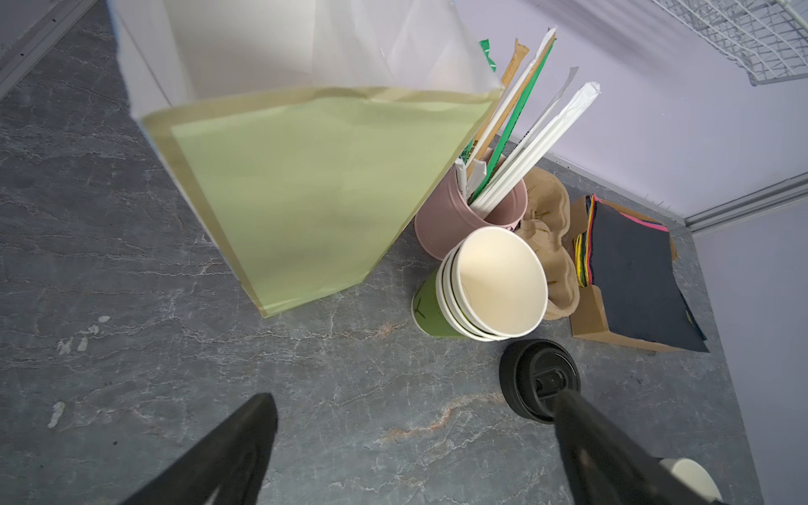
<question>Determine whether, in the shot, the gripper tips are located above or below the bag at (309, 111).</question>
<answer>In the shot, the gripper tips are below the bag at (309, 111).</answer>
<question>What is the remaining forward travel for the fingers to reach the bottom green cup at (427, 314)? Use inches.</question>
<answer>7.2 in forward.</answer>
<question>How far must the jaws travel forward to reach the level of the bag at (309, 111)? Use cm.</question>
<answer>I'd say 2.6 cm.</answer>
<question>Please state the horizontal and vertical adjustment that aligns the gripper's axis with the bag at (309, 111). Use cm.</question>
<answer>To line the gripper up with the bag at (309, 111) in its own frame, it should move 2.7 cm left and 8.4 cm up.</answer>
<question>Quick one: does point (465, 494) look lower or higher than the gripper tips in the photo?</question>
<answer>In the photo, point (465, 494) appears lower than the gripper tips.</answer>
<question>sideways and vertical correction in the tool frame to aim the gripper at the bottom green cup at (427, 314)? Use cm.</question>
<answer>It's 2.3 cm right and 11.0 cm down in the gripper's frame.</answer>
